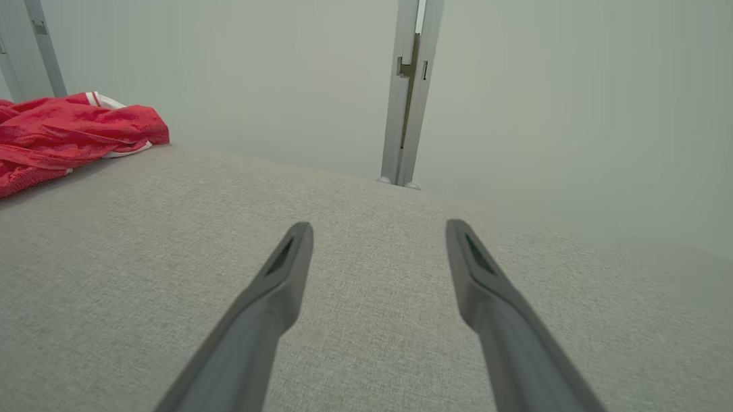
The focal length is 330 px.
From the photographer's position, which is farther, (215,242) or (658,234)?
(658,234)

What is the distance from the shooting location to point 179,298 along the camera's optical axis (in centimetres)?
25.0

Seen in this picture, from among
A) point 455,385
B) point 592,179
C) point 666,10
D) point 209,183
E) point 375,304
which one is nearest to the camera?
point 455,385

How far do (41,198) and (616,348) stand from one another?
56.7 cm

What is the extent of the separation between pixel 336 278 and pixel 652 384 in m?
0.240

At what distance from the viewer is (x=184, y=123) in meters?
0.886

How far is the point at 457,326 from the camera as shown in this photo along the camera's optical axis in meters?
0.250

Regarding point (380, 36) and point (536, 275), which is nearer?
point (536, 275)

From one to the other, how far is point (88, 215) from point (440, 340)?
35.8 cm

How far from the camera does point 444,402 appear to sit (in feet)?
0.662

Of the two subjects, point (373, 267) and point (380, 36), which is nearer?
point (373, 267)

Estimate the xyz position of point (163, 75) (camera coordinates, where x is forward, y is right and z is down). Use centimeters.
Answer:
(83.6, -52.0, -33.4)

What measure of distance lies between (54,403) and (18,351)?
55mm

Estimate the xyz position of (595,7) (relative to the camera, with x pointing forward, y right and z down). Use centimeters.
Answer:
(54.1, 38.3, -33.3)

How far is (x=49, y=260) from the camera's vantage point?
0.274 metres

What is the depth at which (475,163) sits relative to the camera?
717 millimetres

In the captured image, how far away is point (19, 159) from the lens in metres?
0.344

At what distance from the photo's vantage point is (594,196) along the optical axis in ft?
2.212

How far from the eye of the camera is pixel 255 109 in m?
0.806

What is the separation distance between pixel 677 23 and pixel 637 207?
13.20 inches

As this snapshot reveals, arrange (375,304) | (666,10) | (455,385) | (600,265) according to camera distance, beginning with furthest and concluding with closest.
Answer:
(666,10), (600,265), (375,304), (455,385)

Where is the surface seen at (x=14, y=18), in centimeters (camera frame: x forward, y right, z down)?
(81.3, -92.5, -49.3)

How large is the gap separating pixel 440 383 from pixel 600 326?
0.500ft
